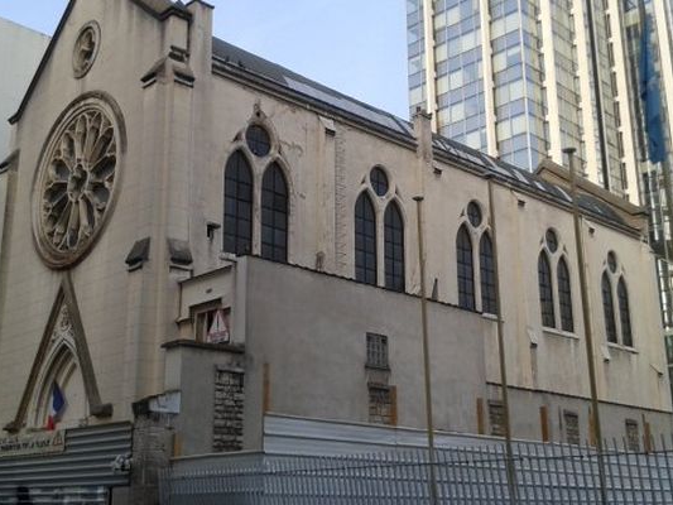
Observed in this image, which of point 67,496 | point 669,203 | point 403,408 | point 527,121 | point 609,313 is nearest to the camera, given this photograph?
point 669,203

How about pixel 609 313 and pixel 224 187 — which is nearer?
pixel 224 187

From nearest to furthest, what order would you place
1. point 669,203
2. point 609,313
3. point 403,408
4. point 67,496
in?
1. point 669,203
2. point 67,496
3. point 403,408
4. point 609,313

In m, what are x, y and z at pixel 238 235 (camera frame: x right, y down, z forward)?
(-3.22, -0.56, 29.31)

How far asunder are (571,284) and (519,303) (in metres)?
5.28

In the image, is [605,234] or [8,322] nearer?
[8,322]

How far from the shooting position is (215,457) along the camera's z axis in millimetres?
19640

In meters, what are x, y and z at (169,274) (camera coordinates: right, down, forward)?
(-4.89, 0.65, 26.30)

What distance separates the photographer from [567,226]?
4501 cm

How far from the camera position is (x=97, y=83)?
106 ft

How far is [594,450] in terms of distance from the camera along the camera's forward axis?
591 inches

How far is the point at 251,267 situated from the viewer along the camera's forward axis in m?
24.8

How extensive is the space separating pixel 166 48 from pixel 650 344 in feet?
105

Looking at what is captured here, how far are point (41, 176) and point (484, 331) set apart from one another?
18212mm

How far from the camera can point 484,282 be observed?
127ft

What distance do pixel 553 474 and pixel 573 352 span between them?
2988cm

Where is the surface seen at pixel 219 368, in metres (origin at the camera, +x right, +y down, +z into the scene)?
(-3.05, 3.00, 23.26)

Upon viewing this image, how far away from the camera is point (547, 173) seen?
2153 inches

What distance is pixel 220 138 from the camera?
95.9 ft

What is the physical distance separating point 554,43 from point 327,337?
59083mm

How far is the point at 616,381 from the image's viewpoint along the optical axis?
4459cm

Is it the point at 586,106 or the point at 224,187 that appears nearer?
the point at 224,187

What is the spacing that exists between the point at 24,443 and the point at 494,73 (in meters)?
61.4
